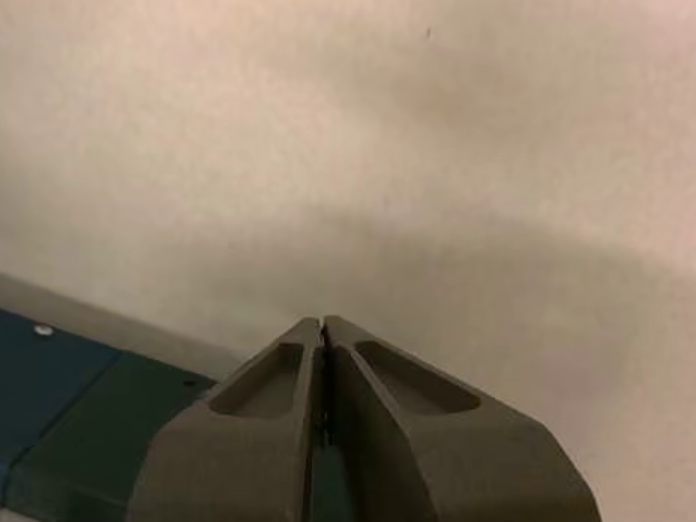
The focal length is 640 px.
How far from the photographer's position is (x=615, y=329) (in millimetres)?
218

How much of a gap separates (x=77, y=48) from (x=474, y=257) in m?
0.148

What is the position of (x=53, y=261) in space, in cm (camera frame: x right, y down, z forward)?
(-10.4, 0.0, 21.5)

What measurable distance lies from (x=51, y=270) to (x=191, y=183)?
0.060 m

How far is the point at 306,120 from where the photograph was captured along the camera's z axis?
20.5cm

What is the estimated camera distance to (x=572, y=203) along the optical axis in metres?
0.210

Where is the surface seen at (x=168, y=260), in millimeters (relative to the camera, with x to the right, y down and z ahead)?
(-62, 0, 214)

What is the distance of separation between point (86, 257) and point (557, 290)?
0.522 feet

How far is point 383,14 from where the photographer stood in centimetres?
19.9

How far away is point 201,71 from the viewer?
202 millimetres

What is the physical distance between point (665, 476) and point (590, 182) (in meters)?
0.103

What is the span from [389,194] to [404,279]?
0.029 metres

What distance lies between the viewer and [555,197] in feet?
0.688

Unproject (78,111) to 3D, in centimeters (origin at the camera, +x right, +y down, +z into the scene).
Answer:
(-9.1, -5.0, 20.5)

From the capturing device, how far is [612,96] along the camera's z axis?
20.3 centimetres

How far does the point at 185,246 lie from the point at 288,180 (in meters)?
0.042

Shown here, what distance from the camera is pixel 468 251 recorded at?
0.213 m

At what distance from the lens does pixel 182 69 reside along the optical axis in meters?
0.202
